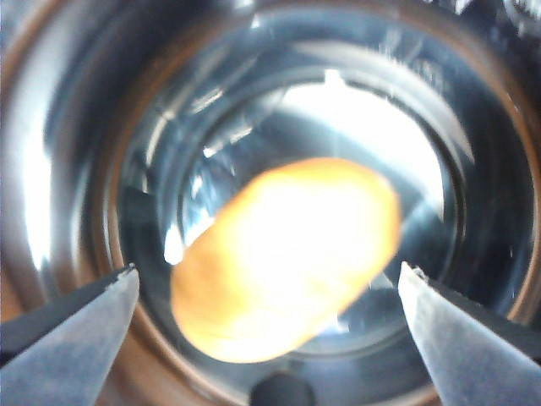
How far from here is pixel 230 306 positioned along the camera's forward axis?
12.3 cm

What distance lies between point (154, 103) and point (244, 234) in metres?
0.086

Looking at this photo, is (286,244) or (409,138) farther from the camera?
(409,138)

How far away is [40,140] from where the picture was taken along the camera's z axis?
0.462ft

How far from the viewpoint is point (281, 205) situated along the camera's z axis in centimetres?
12.2

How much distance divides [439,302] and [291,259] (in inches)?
1.81

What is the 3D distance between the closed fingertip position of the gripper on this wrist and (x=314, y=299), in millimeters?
11

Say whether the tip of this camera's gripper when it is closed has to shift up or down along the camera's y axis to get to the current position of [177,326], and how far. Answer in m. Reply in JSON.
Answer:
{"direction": "down", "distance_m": 0.027}

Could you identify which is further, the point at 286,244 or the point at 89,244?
the point at 89,244

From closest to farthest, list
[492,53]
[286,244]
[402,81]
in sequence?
[286,244] < [492,53] < [402,81]

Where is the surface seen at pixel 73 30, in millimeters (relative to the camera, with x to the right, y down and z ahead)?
(-71, -60, 133)

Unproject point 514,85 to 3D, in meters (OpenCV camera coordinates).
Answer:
(0.092, -0.045, 0.149)

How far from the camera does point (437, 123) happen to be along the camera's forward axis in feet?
0.572

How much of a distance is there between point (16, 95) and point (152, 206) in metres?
0.072

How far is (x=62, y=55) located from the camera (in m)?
0.135

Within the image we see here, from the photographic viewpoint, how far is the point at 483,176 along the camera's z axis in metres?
0.170

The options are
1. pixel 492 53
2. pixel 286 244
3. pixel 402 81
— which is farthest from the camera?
pixel 402 81

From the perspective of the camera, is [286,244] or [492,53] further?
[492,53]

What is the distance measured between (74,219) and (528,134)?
19.0 centimetres

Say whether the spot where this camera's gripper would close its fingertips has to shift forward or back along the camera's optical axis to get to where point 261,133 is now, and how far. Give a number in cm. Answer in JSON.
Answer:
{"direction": "forward", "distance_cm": 5.9}

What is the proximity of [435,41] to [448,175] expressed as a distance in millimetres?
62

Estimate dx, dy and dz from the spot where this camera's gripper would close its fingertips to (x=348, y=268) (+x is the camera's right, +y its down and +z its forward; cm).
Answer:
(2.2, -0.8, 0.0)

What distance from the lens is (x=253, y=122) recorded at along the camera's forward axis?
183 mm

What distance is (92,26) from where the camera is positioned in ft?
0.447

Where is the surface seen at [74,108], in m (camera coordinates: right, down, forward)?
(-0.079, -0.036, 0.149)

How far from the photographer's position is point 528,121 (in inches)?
6.04

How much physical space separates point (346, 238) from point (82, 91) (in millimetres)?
115
